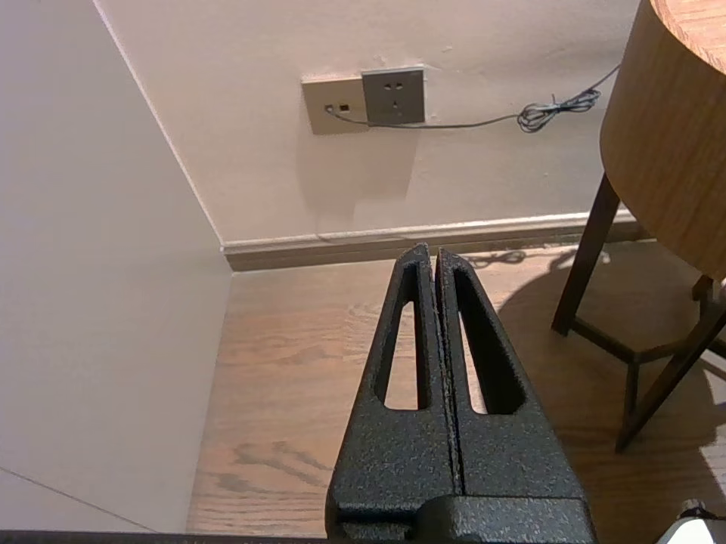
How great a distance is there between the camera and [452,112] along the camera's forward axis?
2.358ft

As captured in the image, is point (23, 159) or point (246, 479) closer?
point (23, 159)

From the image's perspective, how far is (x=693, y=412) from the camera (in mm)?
705

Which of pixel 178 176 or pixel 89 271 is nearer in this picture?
pixel 89 271

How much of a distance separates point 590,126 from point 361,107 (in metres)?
0.35

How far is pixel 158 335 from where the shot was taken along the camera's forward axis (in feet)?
2.21

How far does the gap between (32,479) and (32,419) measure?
2.03 inches

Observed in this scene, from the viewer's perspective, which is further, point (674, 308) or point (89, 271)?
point (674, 308)

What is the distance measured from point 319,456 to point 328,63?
21.62 inches

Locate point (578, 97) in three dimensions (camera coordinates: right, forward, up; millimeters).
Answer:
(312, 700, 251)

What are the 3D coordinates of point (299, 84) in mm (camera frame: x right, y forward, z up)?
(-85, 685, 256)

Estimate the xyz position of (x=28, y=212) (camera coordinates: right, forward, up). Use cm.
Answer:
(-30.3, 46.8, 5.4)

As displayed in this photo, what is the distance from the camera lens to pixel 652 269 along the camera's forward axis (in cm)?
86.0

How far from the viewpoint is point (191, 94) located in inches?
27.33

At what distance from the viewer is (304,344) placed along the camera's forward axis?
0.85 meters

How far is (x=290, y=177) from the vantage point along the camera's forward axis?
0.81 m

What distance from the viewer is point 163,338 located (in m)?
0.69

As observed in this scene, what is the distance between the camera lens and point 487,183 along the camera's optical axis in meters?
0.82

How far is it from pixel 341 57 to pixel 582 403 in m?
0.61

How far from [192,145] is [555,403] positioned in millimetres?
672

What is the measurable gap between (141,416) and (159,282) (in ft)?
0.59
